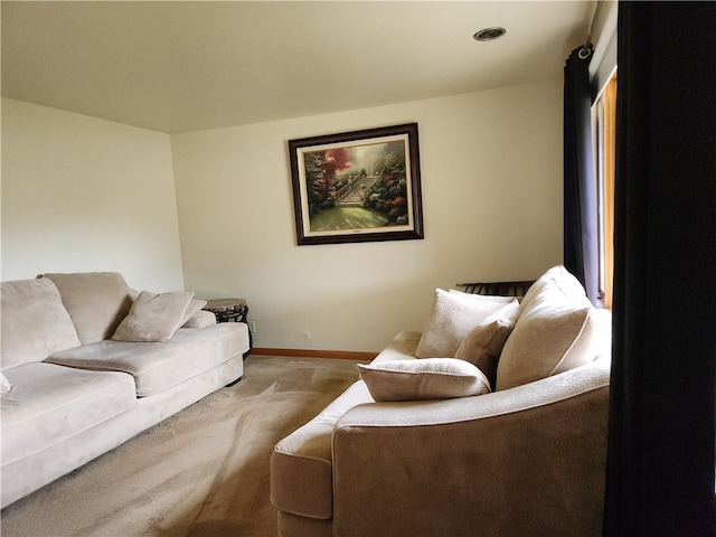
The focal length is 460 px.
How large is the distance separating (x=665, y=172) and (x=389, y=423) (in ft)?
2.97

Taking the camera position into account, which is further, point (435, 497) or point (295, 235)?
point (295, 235)

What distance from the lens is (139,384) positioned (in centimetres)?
265

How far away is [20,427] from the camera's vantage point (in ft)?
6.63

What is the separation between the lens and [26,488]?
2053 mm

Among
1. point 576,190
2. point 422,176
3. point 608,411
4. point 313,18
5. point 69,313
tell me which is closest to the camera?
point 608,411

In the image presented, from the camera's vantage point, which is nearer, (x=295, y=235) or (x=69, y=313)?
(x=69, y=313)

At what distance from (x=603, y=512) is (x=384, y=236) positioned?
115 inches

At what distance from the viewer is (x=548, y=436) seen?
1.14 meters

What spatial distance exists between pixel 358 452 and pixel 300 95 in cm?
279

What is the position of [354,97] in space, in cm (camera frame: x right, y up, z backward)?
(-3, 132, -352)

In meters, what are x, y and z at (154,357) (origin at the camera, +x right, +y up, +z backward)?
(-1.25, -0.55, -2.80)

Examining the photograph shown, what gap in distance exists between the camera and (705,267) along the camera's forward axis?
2.70 ft

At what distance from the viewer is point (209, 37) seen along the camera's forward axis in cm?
229

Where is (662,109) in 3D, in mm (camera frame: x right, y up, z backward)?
(544, 284, -812)

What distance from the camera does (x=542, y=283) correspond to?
2.10 meters

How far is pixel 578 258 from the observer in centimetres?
259

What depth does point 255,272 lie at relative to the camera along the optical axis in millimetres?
4387

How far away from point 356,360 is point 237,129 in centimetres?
241

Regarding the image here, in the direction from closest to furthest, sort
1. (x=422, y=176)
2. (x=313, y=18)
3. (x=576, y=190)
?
(x=313, y=18), (x=576, y=190), (x=422, y=176)

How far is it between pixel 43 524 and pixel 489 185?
3.38 m

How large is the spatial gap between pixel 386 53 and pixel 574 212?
1434 mm

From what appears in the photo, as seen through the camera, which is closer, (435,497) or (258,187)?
(435,497)
